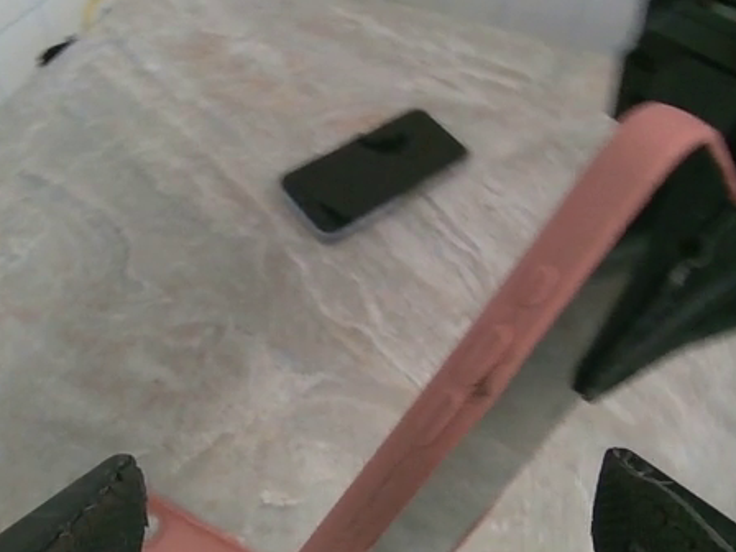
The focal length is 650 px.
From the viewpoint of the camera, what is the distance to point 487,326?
4.24 inches

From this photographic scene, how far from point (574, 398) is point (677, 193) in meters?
0.055

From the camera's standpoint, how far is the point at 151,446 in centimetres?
38.7

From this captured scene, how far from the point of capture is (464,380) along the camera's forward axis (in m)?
0.108

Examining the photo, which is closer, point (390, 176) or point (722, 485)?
point (722, 485)

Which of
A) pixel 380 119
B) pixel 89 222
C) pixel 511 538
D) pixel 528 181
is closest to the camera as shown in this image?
pixel 511 538

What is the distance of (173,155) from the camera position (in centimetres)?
52.4

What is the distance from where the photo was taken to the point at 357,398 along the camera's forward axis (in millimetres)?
408

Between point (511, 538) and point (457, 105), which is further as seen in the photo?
point (457, 105)

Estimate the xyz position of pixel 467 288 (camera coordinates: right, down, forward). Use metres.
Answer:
(0.070, 0.009, 0.457)

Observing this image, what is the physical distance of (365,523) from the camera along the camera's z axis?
11.8 centimetres

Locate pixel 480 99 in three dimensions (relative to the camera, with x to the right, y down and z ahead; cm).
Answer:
(10.0, -15.7, 57.0)

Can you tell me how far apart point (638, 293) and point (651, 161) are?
60 mm

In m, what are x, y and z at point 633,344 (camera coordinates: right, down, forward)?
(0.061, 0.016, 0.149)

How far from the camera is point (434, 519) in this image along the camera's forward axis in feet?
0.516

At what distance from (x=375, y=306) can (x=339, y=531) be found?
32.8 centimetres

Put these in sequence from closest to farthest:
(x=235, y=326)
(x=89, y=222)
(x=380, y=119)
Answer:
(x=235, y=326)
(x=89, y=222)
(x=380, y=119)

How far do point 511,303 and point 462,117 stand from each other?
476 millimetres

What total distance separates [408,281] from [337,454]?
13.3 cm

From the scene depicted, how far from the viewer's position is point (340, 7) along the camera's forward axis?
2.120ft

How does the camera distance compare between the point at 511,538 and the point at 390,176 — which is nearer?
the point at 511,538

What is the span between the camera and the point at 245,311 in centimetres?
44.2

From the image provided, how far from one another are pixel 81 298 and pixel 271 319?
0.443 feet
